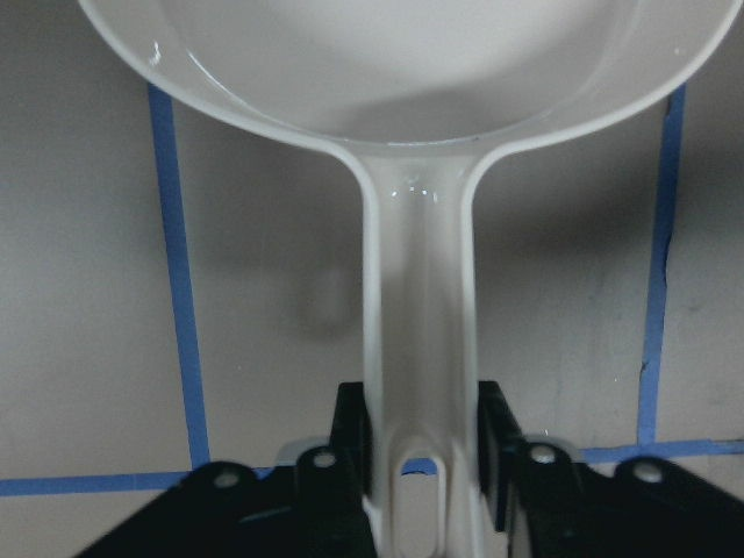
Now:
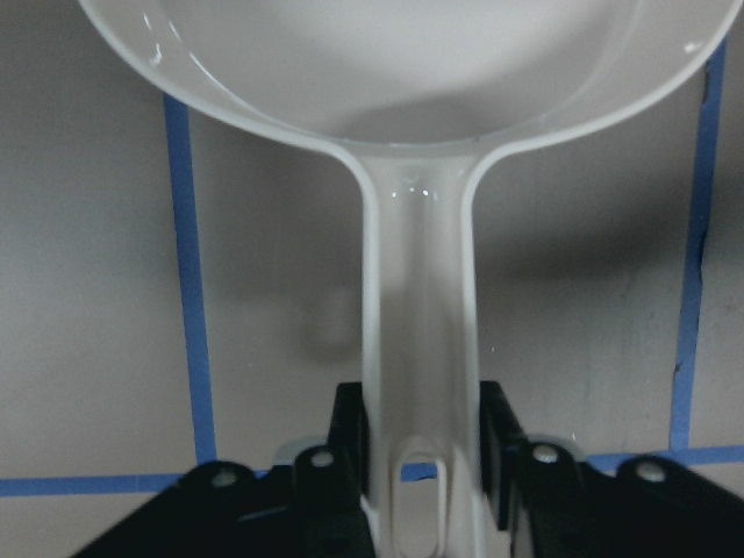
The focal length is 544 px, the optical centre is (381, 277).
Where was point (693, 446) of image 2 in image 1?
[659, 441]
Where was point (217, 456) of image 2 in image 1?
[211, 454]
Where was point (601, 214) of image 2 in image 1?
[570, 222]
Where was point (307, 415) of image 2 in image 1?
[294, 414]
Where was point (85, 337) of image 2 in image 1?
[82, 343]
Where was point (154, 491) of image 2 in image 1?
[152, 489]
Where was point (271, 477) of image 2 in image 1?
on the gripper
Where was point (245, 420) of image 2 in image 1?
[236, 419]
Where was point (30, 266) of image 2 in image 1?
[29, 277]
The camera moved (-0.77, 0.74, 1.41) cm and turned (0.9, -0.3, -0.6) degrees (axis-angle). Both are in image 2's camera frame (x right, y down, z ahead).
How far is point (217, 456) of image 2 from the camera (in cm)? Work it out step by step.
Same point in image 1: (211, 454)
Lens distortion: small
With the camera's turn undone = (211, 454) rotated by (-0.9, 0.3, 0.6) degrees = (211, 461)
Shift in x = 211 - 217 = -6 px, too small to triangulate
Depth by eye: about 26.4 cm
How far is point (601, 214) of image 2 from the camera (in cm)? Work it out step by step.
Same point in image 1: (570, 222)
Lens distortion: small
With the camera's turn undone = (570, 222) rotated by (-0.9, 0.3, 0.6) degrees = (573, 233)
Shift in x = 573 - 601 = -28 px
Pixels from centre = 573 - 381 = 192 px
Depth = (focal length * move right - pixels from centre * move ahead) / shift = (544 * (-0.77) - 192 * 1.41) / (-28) = (-418.88 - 270.72) / (-28) = -689.6 / (-28) = 24.6 cm
